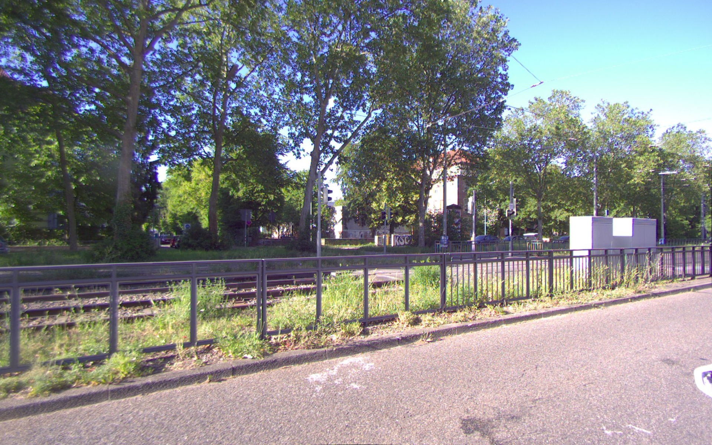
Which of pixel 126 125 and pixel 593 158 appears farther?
pixel 593 158

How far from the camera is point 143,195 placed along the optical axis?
4360 cm

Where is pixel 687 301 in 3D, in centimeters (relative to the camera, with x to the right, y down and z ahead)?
(677, 152, 752)

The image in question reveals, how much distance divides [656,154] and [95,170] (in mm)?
67558

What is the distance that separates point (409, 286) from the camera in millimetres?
6917

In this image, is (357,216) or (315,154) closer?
(315,154)

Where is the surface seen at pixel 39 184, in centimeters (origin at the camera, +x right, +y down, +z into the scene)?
(-2434, -300, 2781)

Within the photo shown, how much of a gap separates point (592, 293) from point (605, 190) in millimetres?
45772

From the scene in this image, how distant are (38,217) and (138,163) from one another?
40.5 feet

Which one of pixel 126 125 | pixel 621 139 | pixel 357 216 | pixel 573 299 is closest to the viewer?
pixel 573 299

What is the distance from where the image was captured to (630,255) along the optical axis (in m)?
9.04

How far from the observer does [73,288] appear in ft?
26.4

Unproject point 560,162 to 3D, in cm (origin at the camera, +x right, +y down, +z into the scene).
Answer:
(2546, -757, 4612)

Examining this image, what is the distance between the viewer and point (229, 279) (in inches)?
390

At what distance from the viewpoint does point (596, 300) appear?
7.04 metres

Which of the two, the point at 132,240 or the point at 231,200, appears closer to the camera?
the point at 132,240

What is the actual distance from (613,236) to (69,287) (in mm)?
13855

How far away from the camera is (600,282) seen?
7.96 meters

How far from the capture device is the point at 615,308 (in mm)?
6664

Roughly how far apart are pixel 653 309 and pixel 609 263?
3553 millimetres

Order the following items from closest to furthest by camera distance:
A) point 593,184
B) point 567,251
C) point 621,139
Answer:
1. point 567,251
2. point 593,184
3. point 621,139

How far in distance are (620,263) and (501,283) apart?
3.43 metres

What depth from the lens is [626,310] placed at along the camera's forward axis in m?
6.63
